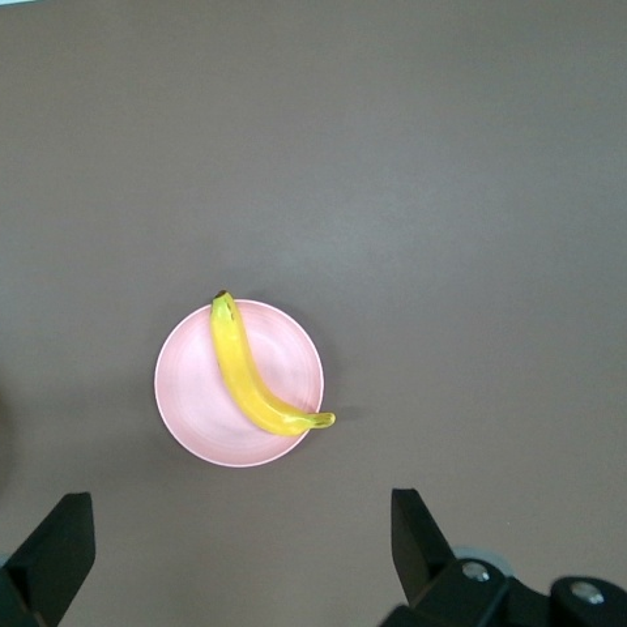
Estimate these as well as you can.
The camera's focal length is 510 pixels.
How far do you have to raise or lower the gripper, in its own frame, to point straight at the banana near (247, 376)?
5.6 centimeters down
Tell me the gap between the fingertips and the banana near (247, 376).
About 40.7 centimeters
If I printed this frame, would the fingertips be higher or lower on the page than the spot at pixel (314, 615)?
Higher
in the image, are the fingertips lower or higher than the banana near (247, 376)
Lower
